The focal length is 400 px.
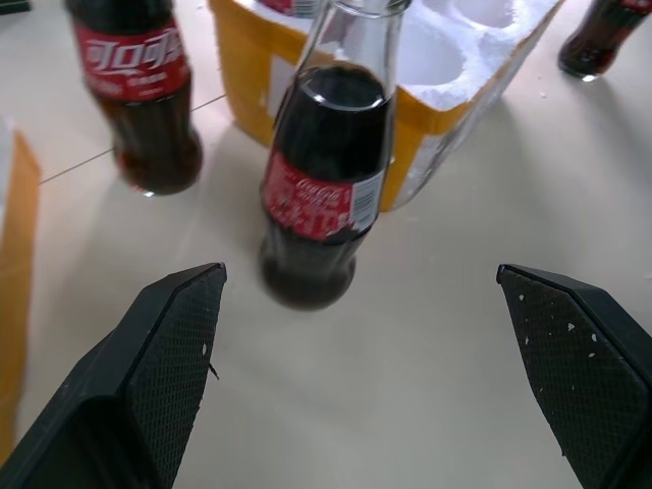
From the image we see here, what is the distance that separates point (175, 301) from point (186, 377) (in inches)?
0.60

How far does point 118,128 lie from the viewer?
22.7 centimetres

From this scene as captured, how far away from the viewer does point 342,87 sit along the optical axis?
141mm

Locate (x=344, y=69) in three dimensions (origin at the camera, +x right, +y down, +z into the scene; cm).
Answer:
(0.7, -6.1, 13.9)

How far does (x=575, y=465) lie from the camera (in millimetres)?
72

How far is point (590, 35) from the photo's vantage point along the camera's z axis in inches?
15.91

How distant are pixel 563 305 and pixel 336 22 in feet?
0.352

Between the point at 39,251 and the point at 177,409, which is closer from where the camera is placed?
the point at 177,409

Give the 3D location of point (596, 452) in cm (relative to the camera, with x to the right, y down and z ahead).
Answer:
(4.5, 3.4, 6.6)

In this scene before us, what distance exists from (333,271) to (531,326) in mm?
138

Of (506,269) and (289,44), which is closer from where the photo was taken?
(506,269)

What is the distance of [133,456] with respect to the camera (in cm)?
6.2

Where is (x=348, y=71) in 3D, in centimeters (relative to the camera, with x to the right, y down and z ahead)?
(0.8, -6.1, 13.9)

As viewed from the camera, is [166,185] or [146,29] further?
[166,185]

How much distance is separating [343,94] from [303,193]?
43 mm

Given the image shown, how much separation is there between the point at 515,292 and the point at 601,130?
0.389 metres

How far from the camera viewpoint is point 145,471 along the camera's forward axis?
0.064 metres

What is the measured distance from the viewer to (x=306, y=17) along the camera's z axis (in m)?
0.229

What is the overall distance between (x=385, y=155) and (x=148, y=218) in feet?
0.576

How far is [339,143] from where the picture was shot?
5.87 inches

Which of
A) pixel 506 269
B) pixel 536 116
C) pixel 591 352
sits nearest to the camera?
pixel 591 352

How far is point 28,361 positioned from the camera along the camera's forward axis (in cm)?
21.0

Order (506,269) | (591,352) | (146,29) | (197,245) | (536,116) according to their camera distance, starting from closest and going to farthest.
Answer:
1. (591,352)
2. (506,269)
3. (146,29)
4. (197,245)
5. (536,116)
